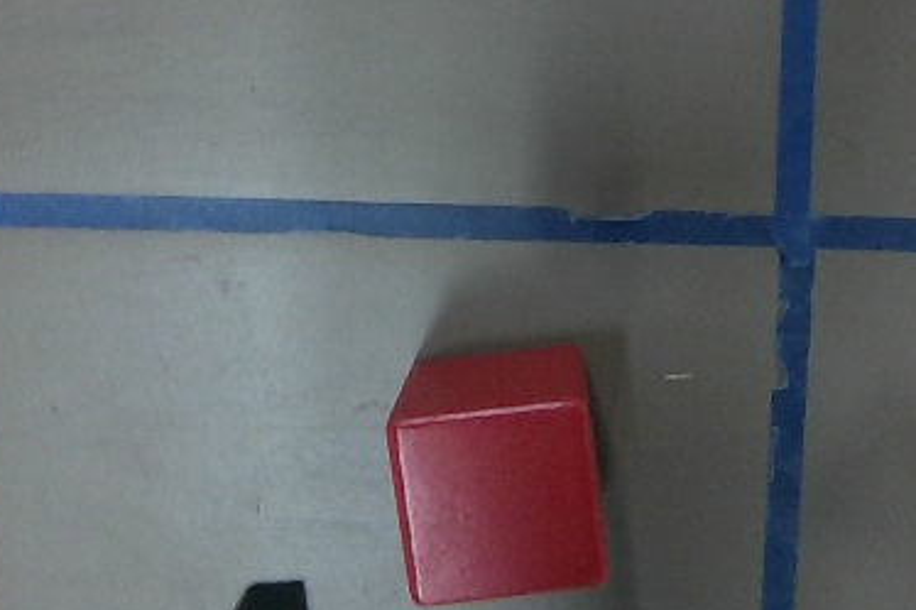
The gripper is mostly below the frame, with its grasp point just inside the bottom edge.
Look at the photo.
**Check: the red block seen at (488, 429) lies to the left of the end effector? Return a boolean.**
True

**Is the red block seen at (488, 429) beyond where the jaws end up after a 200 mm advance along their pointing direction? Return a boolean.**
False

